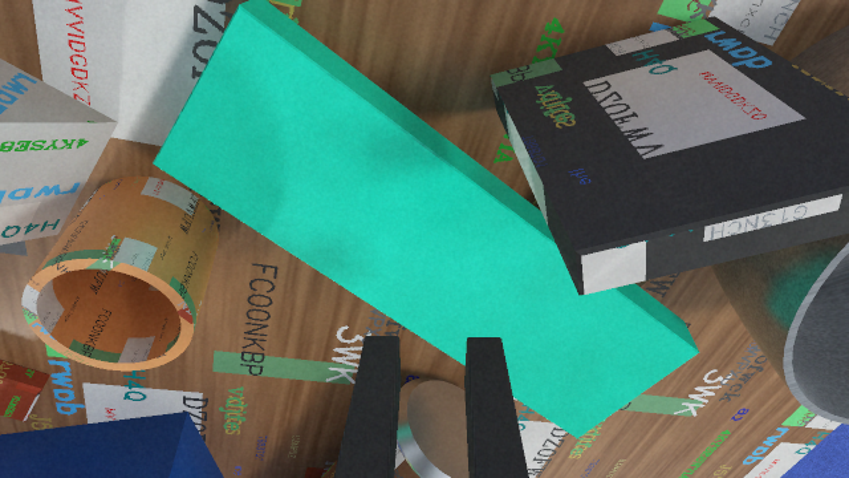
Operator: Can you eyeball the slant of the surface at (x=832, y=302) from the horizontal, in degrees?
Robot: 81
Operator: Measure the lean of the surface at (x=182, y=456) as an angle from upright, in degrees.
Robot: 1
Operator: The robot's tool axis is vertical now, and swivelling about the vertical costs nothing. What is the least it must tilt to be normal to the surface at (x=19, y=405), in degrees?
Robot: 0
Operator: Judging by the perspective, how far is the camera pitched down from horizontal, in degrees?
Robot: 52
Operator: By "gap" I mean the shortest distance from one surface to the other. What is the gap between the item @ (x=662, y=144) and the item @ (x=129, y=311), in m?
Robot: 0.10
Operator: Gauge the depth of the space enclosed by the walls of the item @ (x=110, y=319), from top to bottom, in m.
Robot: 0.04
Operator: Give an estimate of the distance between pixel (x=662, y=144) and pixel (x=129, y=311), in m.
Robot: 0.16
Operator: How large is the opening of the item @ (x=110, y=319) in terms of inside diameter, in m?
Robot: 0.04
